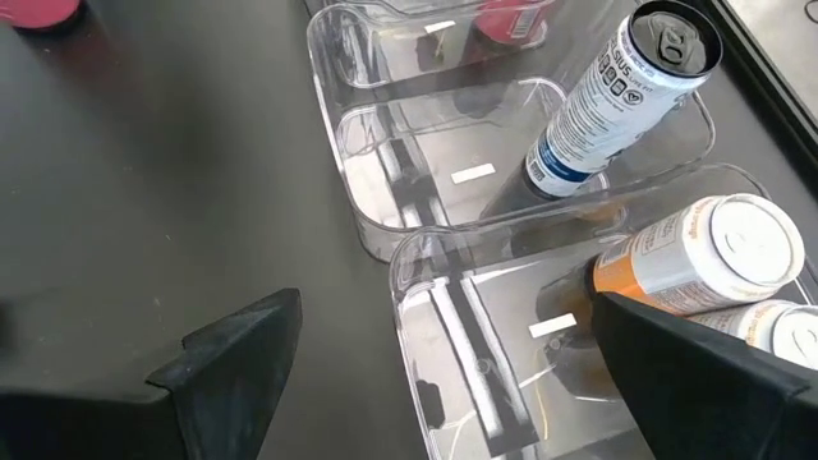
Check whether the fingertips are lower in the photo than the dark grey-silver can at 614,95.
yes
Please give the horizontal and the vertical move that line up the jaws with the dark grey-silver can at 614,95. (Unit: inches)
4.4 right; 1.8 up
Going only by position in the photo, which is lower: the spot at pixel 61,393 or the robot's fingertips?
the spot at pixel 61,393
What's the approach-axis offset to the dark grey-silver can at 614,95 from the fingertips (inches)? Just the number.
6.5
